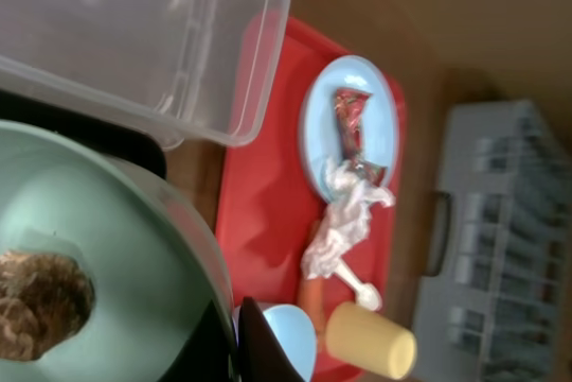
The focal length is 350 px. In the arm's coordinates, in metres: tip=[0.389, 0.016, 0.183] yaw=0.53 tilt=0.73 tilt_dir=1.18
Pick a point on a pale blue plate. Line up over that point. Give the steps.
Pale blue plate: at (352, 72)
Spot straight below the gripper: (180, 284)
Gap right in the picture ≈ 0.297 m
Gap up in the picture ≈ 0.163 m
Picture right, in the arm's axes = (cos(yaw), sin(yaw)) = (cos(0.53), sin(0.53)) = (0.863, 0.506)
Picture up, in the arm's axes = (-sin(yaw), cos(yaw)) = (-0.506, 0.863)
Move = gap right × picture right + gap up × picture up = 0.297 × (0.863, 0.506) + 0.163 × (-0.506, 0.863) = (0.174, 0.291) m
Goal = tip + move = (0.389, 0.016) + (0.174, 0.291) = (0.563, 0.307) m
Distance to move = √(0.174² + 0.291²) = 0.339 m
Already lined up (within 0.02 m)? 0.339 ≥ 0.02, so no
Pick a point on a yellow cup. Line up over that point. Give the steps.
Yellow cup: at (370, 343)
Spot straight below the gripper: (180, 284)
Gap right in the picture ≈ 0.296 m
Gap up in the picture ≈ -0.151 m
Picture right, in the arm's axes = (cos(yaw), sin(yaw)) = (cos(0.53), sin(0.53)) = (0.863, 0.506)
Picture up, in the arm's axes = (-sin(yaw), cos(yaw)) = (-0.506, 0.863)
Move = gap right × picture right + gap up × picture up = 0.296 × (0.863, 0.506) + (-0.151) × (-0.506, 0.863) = (0.332, 0.019) m
Goal = tip + move = (0.389, 0.016) + (0.332, 0.019) = (0.721, 0.035) m
Distance to move = √(0.332² + 0.019²) = 0.333 m
Already lined up (within 0.02 m)? 0.333 ≥ 0.02, so no
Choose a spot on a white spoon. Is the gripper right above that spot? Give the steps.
White spoon: at (368, 296)
Spot straight below the gripper: (180, 284)
Gap right in the picture ≈ 0.358 m
Gap up in the picture ≈ -0.121 m
Picture right, in the arm's axes = (cos(yaw), sin(yaw)) = (cos(0.53), sin(0.53)) = (0.863, 0.506)
Picture up, in the arm's axes = (-sin(yaw), cos(yaw)) = (-0.506, 0.863)
Move = gap right × picture right + gap up × picture up = 0.358 × (0.863, 0.506) + (-0.121) × (-0.506, 0.863) = (0.370, 0.077) m
Goal = tip + move = (0.389, 0.016) + (0.370, 0.077) = (0.759, 0.093) m
Distance to move = √(0.370² + 0.077²) = 0.378 m
Lined up (within 0.02 m)? 0.378 ≥ 0.02, so no
